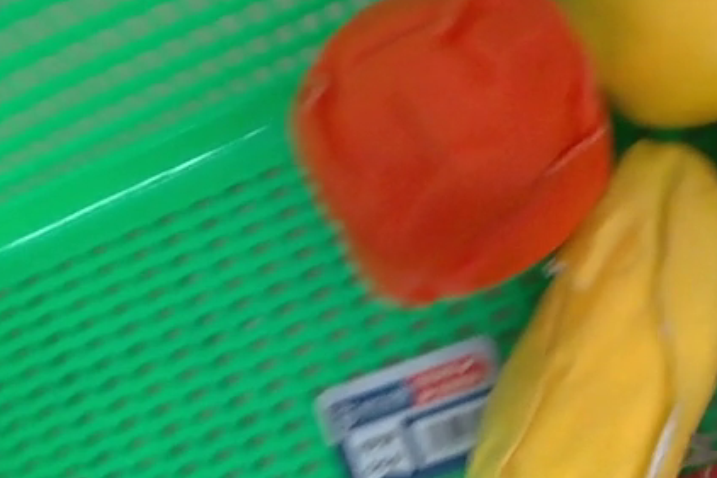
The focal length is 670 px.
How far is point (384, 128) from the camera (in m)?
0.134
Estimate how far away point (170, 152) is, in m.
0.194
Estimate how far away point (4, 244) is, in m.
0.205
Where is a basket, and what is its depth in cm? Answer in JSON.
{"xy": [107, 291], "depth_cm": 20.7}
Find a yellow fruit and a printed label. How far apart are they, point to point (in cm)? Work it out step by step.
Yellow fruit: pixel (605, 386), depth ~ 15.2 cm
Printed label: pixel (401, 424), depth ~ 19.6 cm
Gap in the image plane ~ 4.8 cm
Depth gap = 19.6 - 15.2 = 4.4 cm
Distance = sqrt(gap in the image plane**2 + depth gap**2) = sqrt(4.8**2 + 4.4**2) = 6.5 cm
